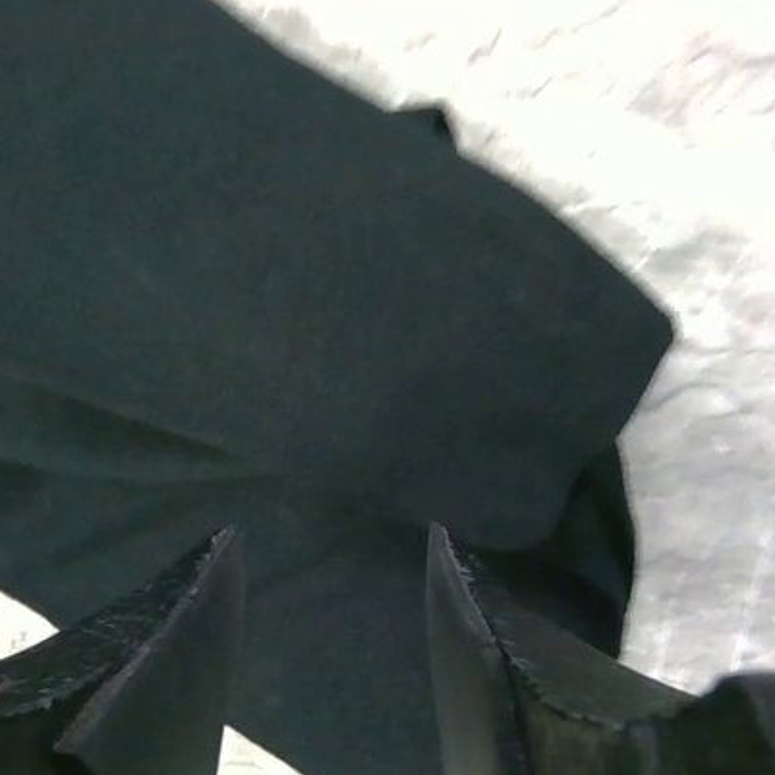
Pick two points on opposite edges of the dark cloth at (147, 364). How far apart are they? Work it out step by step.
True size ≈ 16.7 cm
Edge pixels: (10, 593), (321, 77)
Size in the image = √((321 - 10)² + (593 - 77)²) = 602 px
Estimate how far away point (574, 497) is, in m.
0.209
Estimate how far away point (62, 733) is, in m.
0.064
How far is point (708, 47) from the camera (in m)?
0.188
